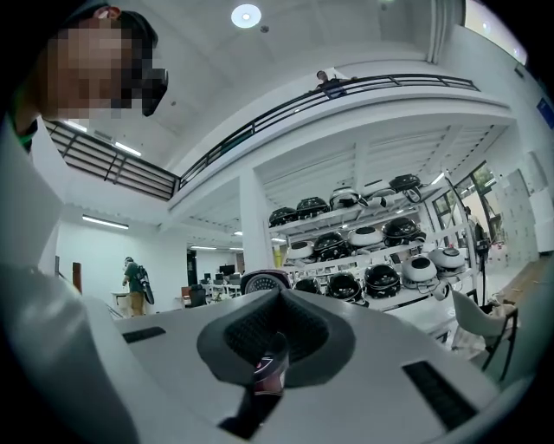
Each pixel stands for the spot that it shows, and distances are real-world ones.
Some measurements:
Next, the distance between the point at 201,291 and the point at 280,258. 3.59 meters
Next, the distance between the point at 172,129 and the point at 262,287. 4.89 meters
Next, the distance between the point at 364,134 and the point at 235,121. 3.42 meters
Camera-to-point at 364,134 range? 1.17 meters
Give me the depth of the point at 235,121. 3.00 meters
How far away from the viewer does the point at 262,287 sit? 0.61 meters
